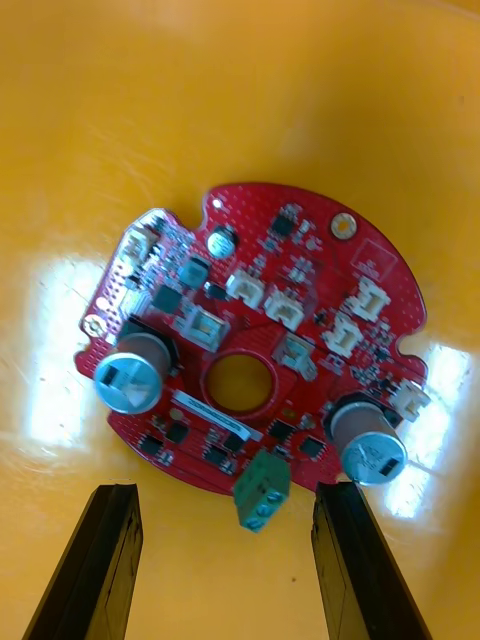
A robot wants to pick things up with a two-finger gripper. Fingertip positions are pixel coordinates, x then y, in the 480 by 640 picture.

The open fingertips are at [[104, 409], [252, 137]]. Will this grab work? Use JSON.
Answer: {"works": true}

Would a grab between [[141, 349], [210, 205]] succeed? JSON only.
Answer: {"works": false, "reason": "too_narrow"}

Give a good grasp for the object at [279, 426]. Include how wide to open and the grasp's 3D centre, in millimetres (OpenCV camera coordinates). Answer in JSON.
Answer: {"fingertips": [[111, 436], [239, 142]], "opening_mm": 87, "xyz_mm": [-16, -4, 106]}

